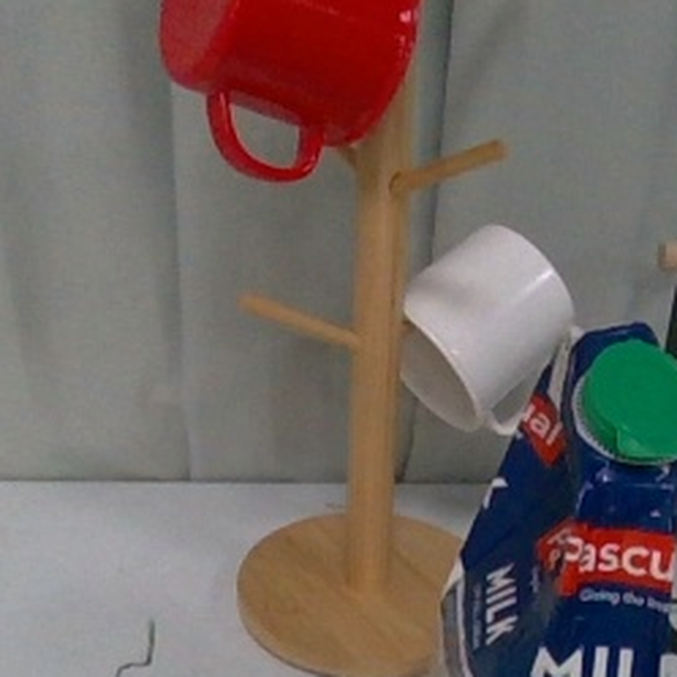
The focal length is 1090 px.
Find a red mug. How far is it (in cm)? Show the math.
Location: (289, 12)
Edges: (162, 4), (400, 83)
Span in pixels = √((400 - 162)² + (83 - 4)²) = 251 px
Real span ≈ 8.7 cm
Distance from the camera = focal length × real span / span in pixels = 1090 × 8.7 / 251 = 37.8 cm
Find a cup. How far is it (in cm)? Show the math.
Location: (490, 311)
Edges: (431, 410), (528, 243)
Span in pixels = √((528 - 431)² + (410 - 243)²) = 193 px
Real span ≈ 8.5 cm
Distance from the camera = focal length × real span / span in pixels = 1090 × 8.5 / 193 = 48.0 cm
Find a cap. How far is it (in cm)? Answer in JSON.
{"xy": [640, 403], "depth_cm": 28.2}
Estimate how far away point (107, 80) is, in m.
0.484
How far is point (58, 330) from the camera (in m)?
0.557
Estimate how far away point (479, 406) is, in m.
0.472
